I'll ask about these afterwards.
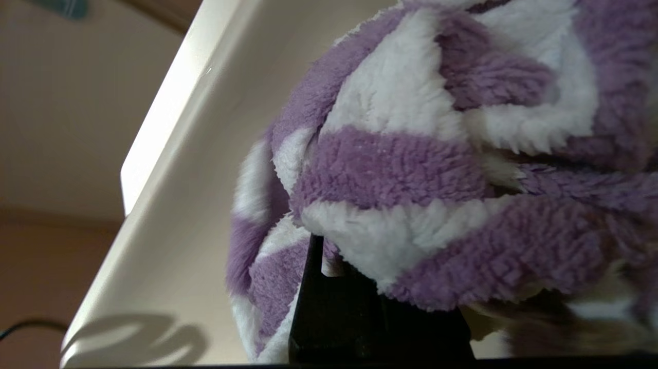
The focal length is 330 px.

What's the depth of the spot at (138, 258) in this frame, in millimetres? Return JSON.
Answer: {"answer_mm": 159}
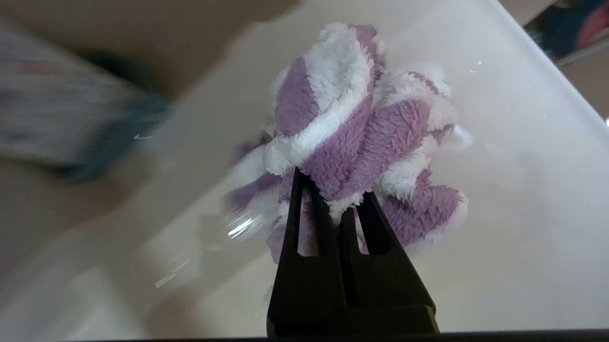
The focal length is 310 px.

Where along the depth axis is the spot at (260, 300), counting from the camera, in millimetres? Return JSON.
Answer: {"answer_mm": 267}
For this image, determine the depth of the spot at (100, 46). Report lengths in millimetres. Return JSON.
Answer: {"answer_mm": 249}
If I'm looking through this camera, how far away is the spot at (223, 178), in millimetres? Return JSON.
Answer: {"answer_mm": 304}
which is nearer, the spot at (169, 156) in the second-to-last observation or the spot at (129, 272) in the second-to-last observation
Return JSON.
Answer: {"answer": "spot at (169, 156) in the second-to-last observation"}
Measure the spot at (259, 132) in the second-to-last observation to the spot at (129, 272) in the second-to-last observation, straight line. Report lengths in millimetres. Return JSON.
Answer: {"answer_mm": 97}
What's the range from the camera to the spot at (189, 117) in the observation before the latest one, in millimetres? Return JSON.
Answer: {"answer_mm": 131}
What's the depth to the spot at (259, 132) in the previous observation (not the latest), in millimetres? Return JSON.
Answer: {"answer_mm": 141}
